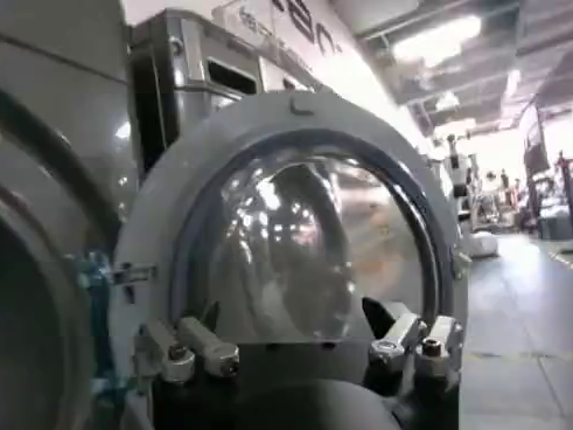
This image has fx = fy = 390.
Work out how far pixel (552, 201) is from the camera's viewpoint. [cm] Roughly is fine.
567 centimetres.
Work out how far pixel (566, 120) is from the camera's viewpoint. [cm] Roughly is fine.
591 centimetres.
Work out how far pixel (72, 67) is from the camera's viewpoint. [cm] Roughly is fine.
43 centimetres.
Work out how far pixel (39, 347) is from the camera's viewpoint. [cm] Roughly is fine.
38 centimetres.
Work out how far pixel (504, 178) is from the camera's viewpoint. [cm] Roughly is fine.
627 centimetres.
